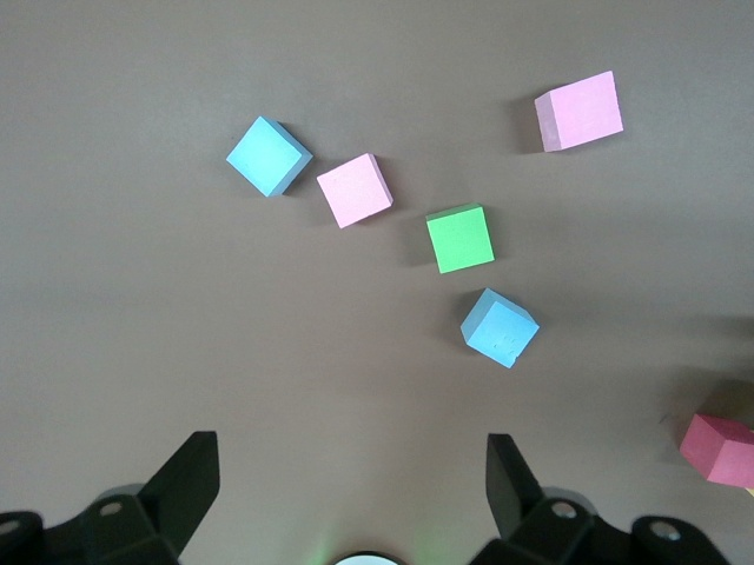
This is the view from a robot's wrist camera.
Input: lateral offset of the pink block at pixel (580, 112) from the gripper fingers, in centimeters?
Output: right by 21
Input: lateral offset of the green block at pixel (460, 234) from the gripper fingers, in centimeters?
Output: right by 9
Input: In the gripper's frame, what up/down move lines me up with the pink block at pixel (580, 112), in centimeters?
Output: up by 21
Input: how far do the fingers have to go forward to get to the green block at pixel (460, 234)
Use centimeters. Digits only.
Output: 34
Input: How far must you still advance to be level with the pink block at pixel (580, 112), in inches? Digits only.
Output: 12
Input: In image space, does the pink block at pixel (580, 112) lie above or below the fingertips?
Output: above
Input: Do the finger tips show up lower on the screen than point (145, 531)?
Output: no
